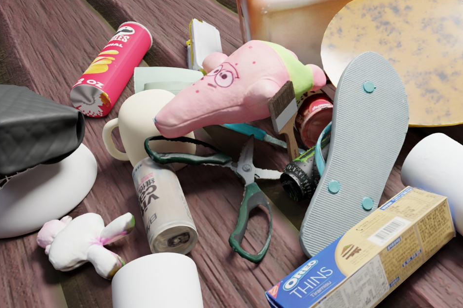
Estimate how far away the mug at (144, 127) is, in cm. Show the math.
Edge pixels: (102, 130), (195, 153)
True span across the view ≈ 13.3 cm
Span in pixels = √((195 - 102)² + (153 - 130)²) = 96 px
Focal length ≈ 450 px
Distance = focal length × true span / span in pixels = 450 × 13.3 / 96 = 62.3 cm
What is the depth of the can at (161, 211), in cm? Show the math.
Edge pixels: (148, 157), (171, 252)
True span across the view ≈ 11.9 cm
Span in pixels = √((171 - 148)² + (252 - 157)²) = 98 px
Distance = focal length × true span / span in pixels = 450 × 11.9 / 98 = 54.6 cm
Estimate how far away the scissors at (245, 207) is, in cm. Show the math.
Edge pixels: (147, 137), (260, 262)
True span across the view ≈ 20.7 cm
Span in pixels = √((260 - 147)² + (262 - 137)²) = 169 px
Distance = focal length × true span / span in pixels = 450 × 20.7 / 169 = 55.1 cm
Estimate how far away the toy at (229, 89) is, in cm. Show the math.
Edge pixels: (154, 125), (322, 69)
True span across the view ≈ 23.3 cm
Span in pixels = √((322 - 154)² + (125 - 69)²) = 177 px
Distance = focal length × true span / span in pixels = 450 × 23.3 / 177 = 59.2 cm
